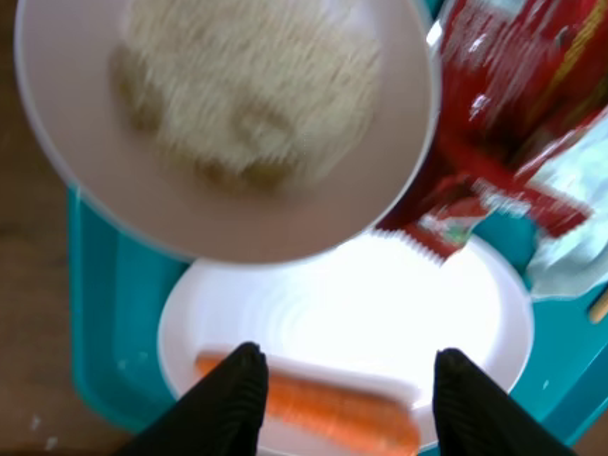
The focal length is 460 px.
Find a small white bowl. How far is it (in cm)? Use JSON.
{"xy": [207, 224], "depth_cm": 17.0}
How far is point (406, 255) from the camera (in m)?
0.217
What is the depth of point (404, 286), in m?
0.230
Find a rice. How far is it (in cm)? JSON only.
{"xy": [245, 61], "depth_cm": 15.9}
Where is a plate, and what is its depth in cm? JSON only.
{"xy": [352, 314], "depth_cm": 24.0}
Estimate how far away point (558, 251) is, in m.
0.211
